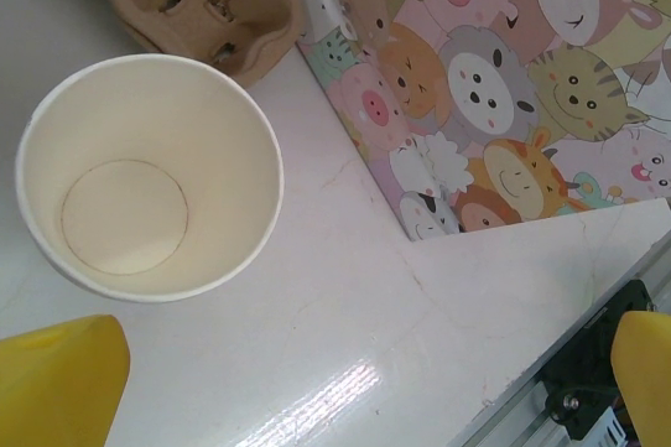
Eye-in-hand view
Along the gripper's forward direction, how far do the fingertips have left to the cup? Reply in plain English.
Ignoring sideways offset, the cup is ahead of the fingertips along the gripper's pointing direction by 167mm.

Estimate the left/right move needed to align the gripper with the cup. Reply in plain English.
Lining my fingers up with the cup takes a sideways move of 118mm left.

